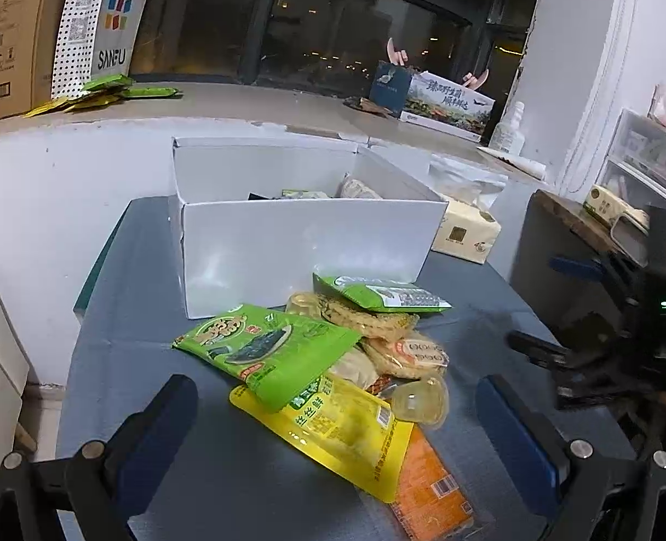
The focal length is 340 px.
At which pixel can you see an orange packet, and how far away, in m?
(428,481), 0.201 m

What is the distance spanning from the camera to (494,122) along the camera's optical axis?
916mm

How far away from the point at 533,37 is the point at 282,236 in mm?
1007

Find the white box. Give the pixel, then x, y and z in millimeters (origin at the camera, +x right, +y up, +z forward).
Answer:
[307,246], at (-23, 22, 309)

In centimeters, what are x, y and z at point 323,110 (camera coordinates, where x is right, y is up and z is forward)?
(-2.2, 34.5, 67.1)

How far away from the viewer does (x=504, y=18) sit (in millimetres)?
823

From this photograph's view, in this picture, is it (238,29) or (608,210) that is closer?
(608,210)

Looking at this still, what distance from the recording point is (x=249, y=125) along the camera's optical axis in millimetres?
464

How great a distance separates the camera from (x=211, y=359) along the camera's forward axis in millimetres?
213

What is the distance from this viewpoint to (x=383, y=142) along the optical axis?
543 mm

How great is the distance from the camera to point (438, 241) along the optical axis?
19.98 inches

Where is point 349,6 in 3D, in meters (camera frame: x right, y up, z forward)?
(0.047, 0.816, 0.806)

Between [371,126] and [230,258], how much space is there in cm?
48.5

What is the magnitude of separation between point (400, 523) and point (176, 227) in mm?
314

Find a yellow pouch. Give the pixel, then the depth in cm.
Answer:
[340,426], 21.0 cm

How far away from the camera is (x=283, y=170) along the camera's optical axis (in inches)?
18.36

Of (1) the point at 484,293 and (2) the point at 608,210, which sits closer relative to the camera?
(1) the point at 484,293

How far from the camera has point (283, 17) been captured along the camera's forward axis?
787 mm

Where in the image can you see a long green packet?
(384, 292)

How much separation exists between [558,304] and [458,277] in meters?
0.95

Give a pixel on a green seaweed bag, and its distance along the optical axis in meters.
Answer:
[263, 344], 0.215 meters

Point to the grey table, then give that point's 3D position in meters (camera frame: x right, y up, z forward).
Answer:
(217,484), at (-0.078, -0.142, 0.182)

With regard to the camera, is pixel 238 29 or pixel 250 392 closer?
pixel 250 392
